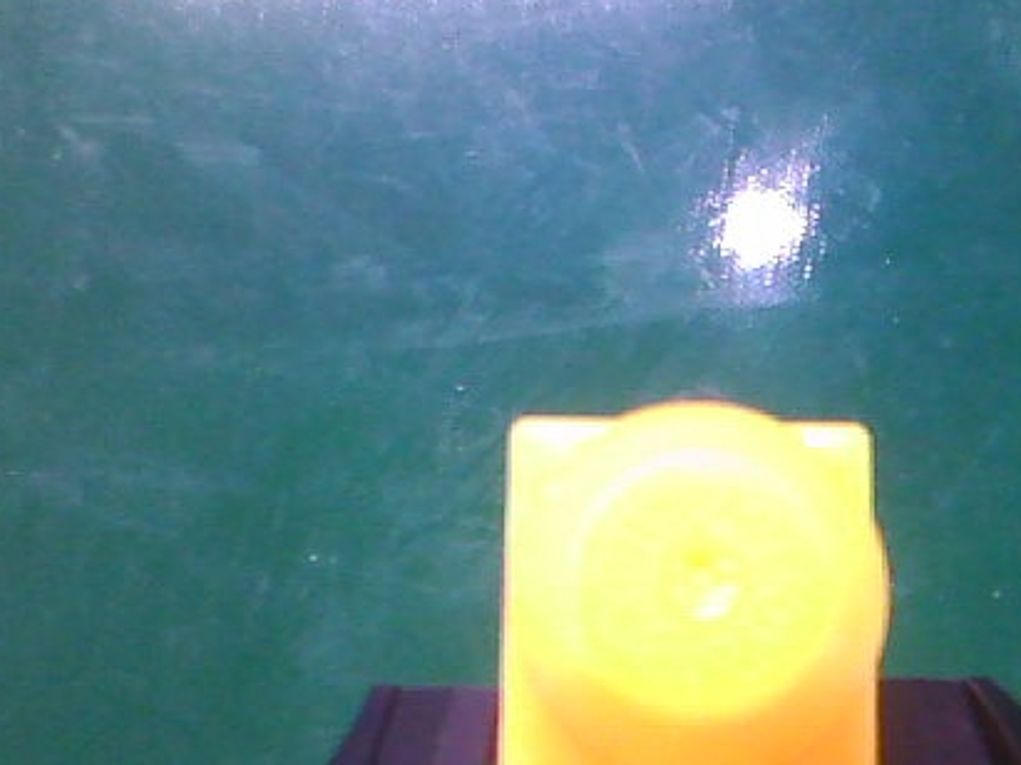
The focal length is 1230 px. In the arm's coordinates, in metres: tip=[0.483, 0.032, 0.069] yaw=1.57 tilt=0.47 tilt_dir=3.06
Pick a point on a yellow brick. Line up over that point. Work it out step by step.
Yellow brick: at (691, 711)
Spot straight below the gripper: (681, 755)
Offset right in the image ≈ -0.002 m
Offset up in the image ≈ 0.008 m
Image right, in the arm's axes = (cos(yaw), sin(yaw)) = (cos(1.57), sin(1.57)) = (0.001, 1.000)
Image up, in the arm's axes = (-sin(yaw), cos(yaw)) = (-1.000, 0.001)
Move = offset right × image right + offset up × image up = -0.002 × (0.001, 1.000) + 0.008 × (-1.000, 0.001) = (-0.008, -0.002) m
New position = tip + move = (0.483, 0.032) + (-0.008, -0.002) = (0.475, 0.030) m
Length of the move = √((-0.008)² + (-0.002)²) = 0.008 m
Lined up already (within 0.02 m)? 0.008 < 0.02, so yes
